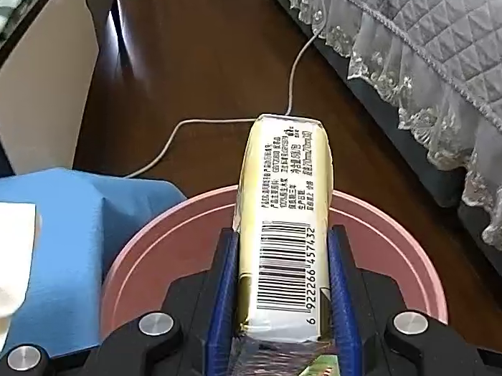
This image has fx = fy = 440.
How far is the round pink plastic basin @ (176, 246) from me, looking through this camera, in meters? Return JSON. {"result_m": 0.367}
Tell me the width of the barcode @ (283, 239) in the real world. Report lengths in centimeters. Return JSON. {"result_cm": 1.2}
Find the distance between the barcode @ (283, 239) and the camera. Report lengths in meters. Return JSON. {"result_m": 0.111}
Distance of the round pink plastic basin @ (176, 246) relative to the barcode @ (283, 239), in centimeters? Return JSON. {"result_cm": 28.0}
